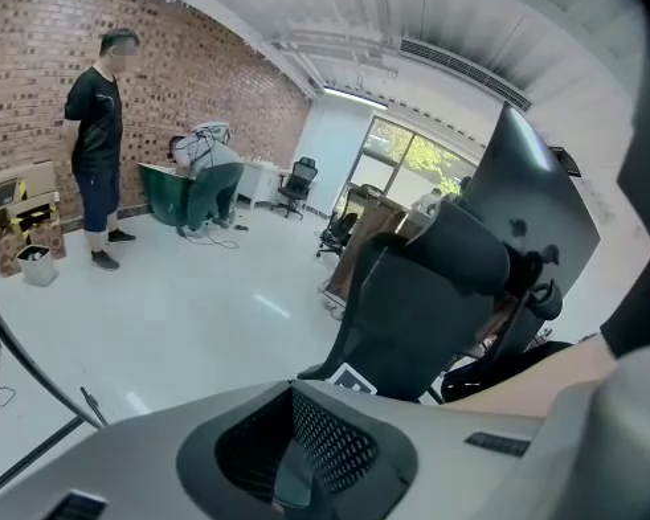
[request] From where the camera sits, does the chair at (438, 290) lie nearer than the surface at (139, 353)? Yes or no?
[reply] Yes.
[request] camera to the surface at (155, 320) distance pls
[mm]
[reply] 938 millimetres.
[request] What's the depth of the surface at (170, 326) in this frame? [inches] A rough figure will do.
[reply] 38 inches.
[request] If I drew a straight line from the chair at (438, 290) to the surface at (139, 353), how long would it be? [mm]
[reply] 1365 millimetres.
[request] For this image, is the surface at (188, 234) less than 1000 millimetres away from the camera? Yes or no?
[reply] No.
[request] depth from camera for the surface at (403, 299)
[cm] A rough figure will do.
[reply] 49 centimetres.
